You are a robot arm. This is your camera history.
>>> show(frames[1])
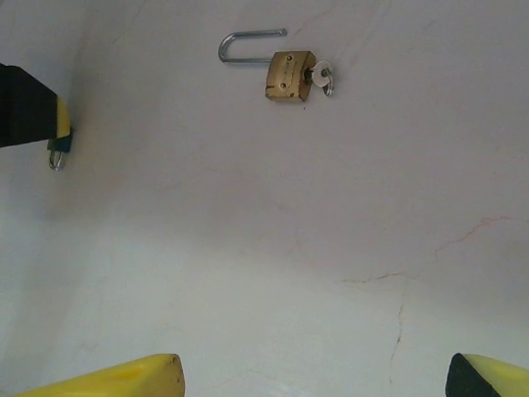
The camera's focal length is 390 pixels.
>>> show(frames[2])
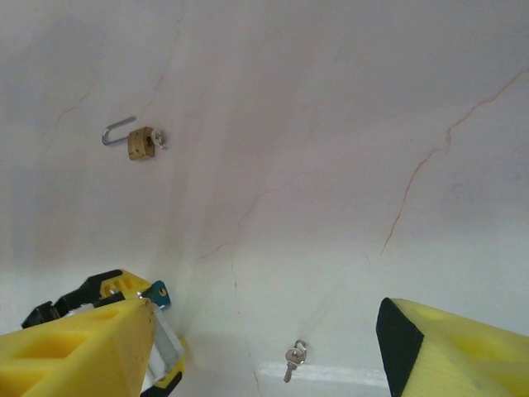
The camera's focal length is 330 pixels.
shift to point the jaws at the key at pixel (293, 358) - Right 0.8 in; down 5.7 in.
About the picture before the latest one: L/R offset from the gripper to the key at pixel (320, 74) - Right 0.1 in.
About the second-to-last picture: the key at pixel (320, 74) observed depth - 9.3 in.
